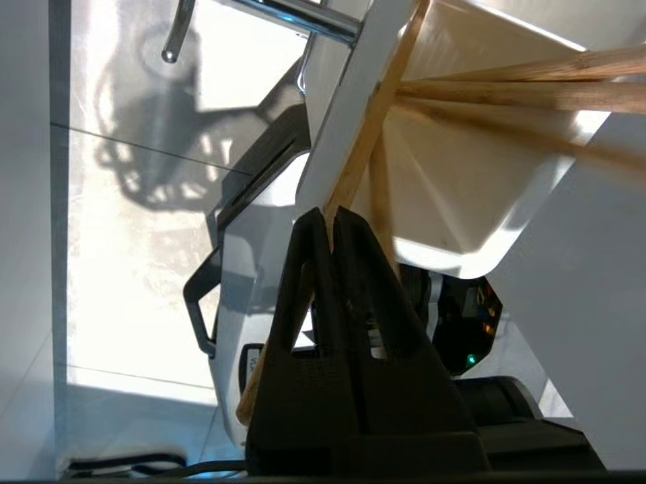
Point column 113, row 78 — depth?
66.6 cm.
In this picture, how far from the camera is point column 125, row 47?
64.5 cm.
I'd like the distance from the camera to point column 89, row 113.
68.8 cm.
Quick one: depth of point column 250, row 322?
60.6 cm.
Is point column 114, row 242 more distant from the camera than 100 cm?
No.
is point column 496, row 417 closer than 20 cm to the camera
No.
